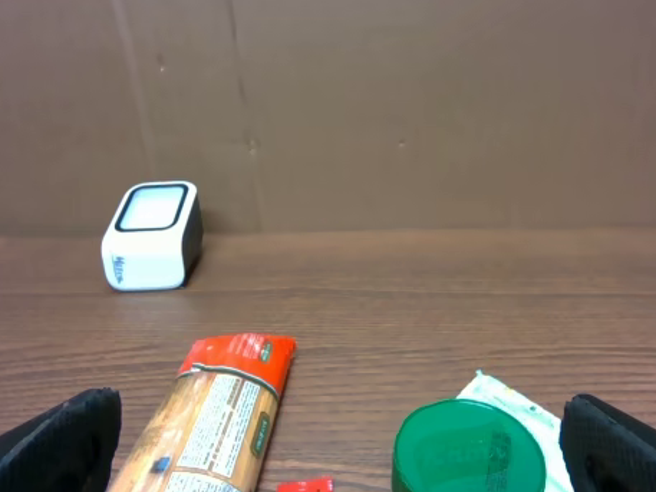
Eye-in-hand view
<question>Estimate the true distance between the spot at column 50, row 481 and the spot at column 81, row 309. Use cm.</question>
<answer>About 47.7 cm.</answer>
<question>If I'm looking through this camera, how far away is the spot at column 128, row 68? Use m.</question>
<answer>About 0.590 m.</answer>
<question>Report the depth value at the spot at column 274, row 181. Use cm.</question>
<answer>About 63.0 cm.</answer>
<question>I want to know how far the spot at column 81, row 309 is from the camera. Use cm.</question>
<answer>About 50.0 cm.</answer>
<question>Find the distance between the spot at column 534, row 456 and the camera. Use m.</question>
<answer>About 0.192 m.</answer>
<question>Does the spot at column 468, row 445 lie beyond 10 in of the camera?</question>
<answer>No.</answer>
